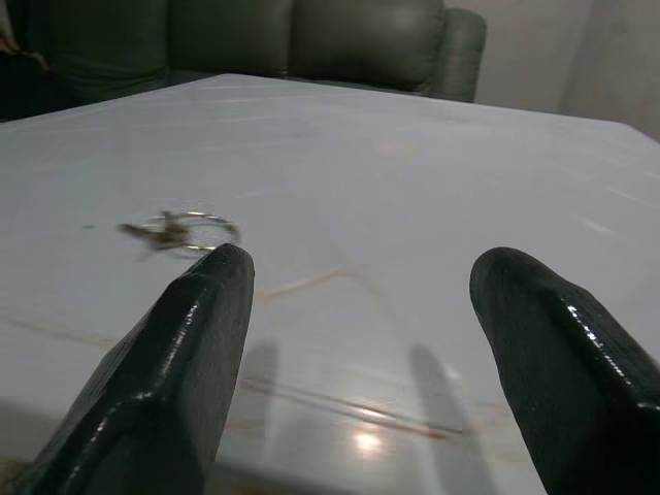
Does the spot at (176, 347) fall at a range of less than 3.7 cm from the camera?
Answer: no
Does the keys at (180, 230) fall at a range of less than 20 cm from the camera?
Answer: no
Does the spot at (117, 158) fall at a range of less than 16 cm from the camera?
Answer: no
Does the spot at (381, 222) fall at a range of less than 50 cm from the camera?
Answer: yes
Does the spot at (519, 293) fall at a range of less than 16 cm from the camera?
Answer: yes
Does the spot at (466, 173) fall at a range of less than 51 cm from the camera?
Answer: yes
